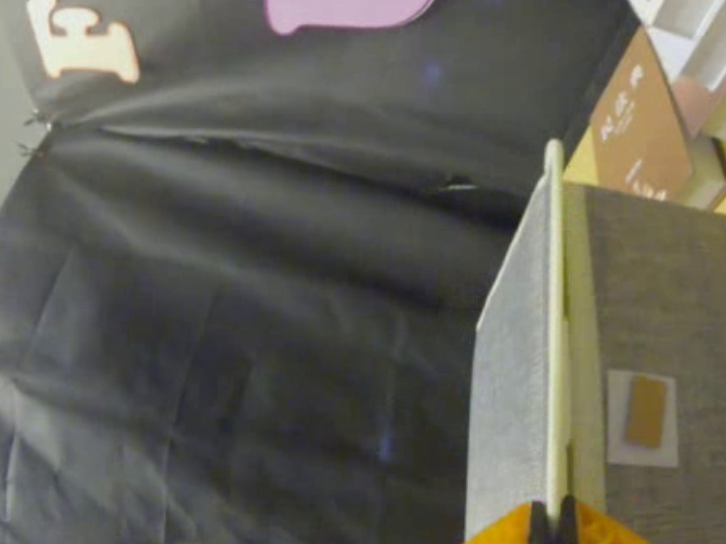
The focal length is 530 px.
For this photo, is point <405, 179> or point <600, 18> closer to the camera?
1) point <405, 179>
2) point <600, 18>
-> 2
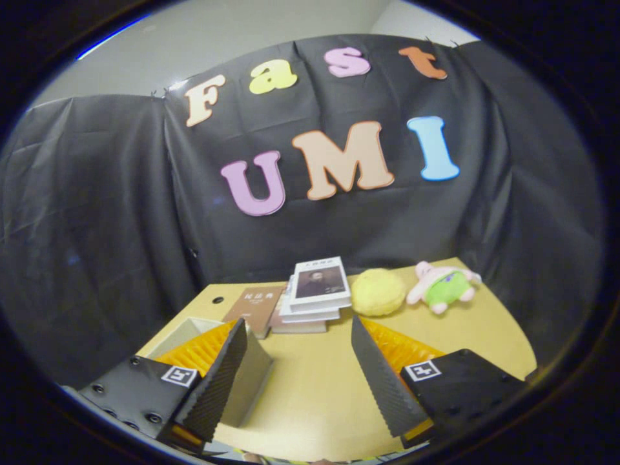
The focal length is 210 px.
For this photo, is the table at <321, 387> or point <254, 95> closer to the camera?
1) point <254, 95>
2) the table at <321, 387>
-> 2
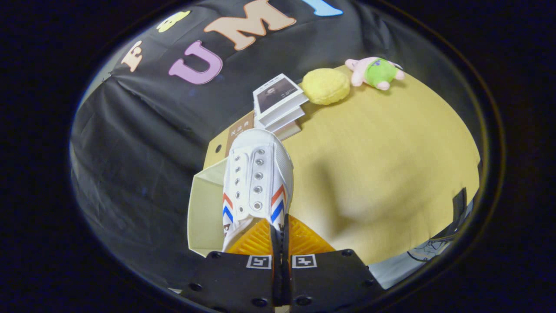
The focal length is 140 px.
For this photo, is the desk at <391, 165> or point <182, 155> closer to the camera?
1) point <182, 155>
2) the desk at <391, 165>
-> 2
